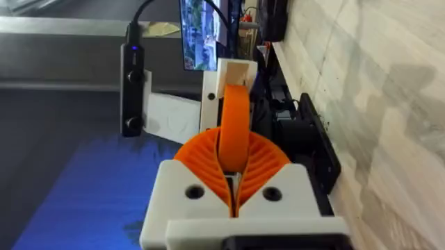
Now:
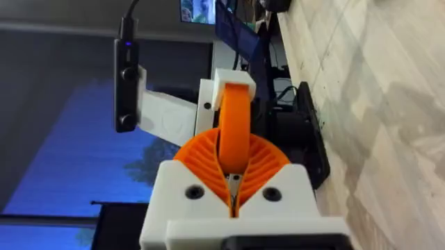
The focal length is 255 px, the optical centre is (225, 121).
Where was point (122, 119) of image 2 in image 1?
[127, 122]
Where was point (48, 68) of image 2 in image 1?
[55, 122]
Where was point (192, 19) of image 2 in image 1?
[195, 67]
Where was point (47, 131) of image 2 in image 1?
[48, 184]
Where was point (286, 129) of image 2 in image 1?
[292, 134]
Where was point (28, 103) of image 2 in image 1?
[32, 156]
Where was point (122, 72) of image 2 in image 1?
[128, 75]
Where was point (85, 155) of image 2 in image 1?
[85, 208]
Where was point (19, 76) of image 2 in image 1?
[26, 131]
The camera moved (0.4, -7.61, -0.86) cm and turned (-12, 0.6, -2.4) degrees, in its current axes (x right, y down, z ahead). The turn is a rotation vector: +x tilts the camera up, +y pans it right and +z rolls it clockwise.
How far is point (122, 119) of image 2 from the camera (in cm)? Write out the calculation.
Match in image 1: (127, 122)
Lens distortion: small
Without the rotation = (127, 122) rotated by (12, -0.6, 2.4) degrees = (123, 63)
Disparity in y = 63 − 119 = -56 px
Pixels from centre = 63 − 121 = -58 px
Depth = (focal length × move down − pixels from centre × move ahead) ÷ disparity = (255 × (-7.61) − (-58) × (-0.86)) ÷ (-56) = (-1940.55 − 49.88) ÷ (-56) = -1990.43 ÷ (-56) = 35.5 cm
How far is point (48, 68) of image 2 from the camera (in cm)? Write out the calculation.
Match in image 1: (55, 122)
Lens distortion: small
Without the rotation = (55, 122) rotated by (12, -0.6, 2.4) degrees = (48, 60)
Disparity in y = 60 − 68 = -8 px, too small to triangulate
Depth by eye ≈ 286.5 cm
